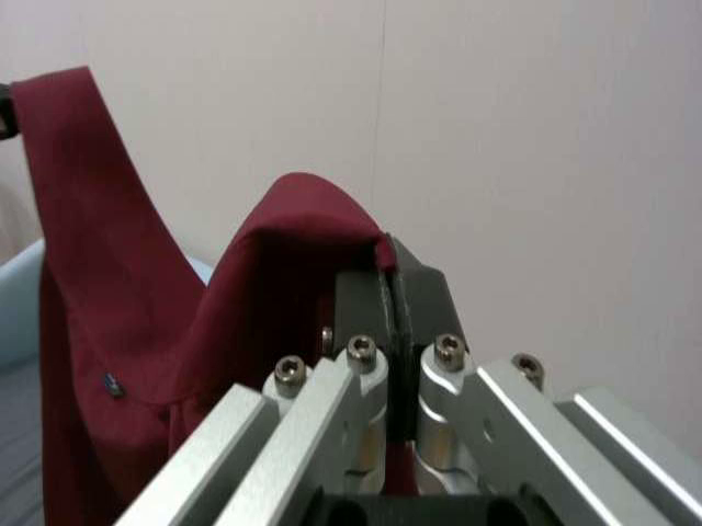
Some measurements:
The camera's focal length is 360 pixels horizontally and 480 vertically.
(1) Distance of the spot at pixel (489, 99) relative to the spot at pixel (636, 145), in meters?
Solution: 0.223 meters
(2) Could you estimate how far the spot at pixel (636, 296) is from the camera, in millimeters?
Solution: Roughly 594 millimeters.
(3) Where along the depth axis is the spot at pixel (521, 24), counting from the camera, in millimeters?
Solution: 557 millimeters, roughly.
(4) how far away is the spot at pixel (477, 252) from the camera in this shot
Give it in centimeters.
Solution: About 70.3 centimeters from the camera.
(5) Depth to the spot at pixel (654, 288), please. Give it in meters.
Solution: Somewhere near 0.580 meters.
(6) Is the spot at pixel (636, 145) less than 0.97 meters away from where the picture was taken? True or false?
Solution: true
